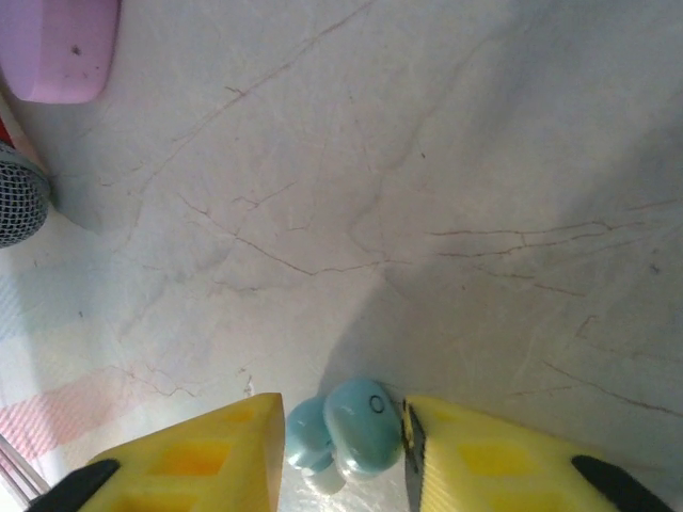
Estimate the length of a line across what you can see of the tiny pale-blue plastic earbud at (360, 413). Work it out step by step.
Actual span: about 2.1 cm
Edges: (350, 380), (378, 473)
Apparent span = sqrt((378 - 350)^2 + (473 - 380)^2) = 97 px
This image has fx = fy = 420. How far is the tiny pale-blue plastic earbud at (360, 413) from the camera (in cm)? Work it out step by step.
Distance from the camera = focal length * actual span / apparent span = 420 * 2.1 / 97 = 9.1 cm
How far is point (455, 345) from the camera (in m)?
0.087
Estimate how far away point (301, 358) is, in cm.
11.9
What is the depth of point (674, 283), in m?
0.062
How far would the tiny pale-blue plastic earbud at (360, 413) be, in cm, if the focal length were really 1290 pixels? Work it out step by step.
Distance from the camera = focal length * actual span / apparent span = 1290 * 2.1 / 97 = 27.9 cm
